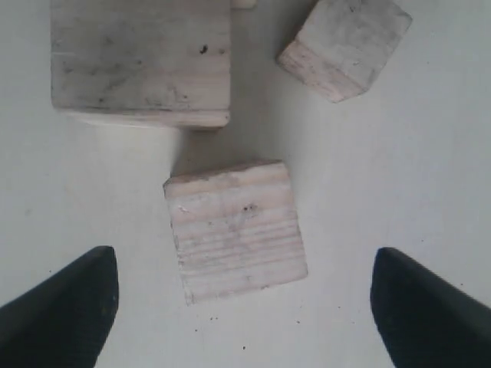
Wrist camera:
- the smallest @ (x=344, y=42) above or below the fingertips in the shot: Above.
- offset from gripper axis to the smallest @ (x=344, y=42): 4 cm right, then 7 cm up.
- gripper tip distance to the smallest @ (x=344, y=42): 11 cm.
